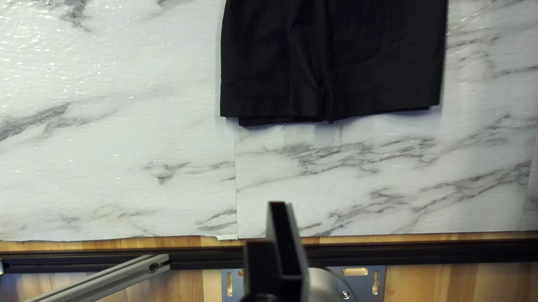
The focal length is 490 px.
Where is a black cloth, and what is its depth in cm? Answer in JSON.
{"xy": [332, 41], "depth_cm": 46.0}
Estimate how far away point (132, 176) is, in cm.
52.1
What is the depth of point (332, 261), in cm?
54.3
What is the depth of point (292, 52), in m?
0.46
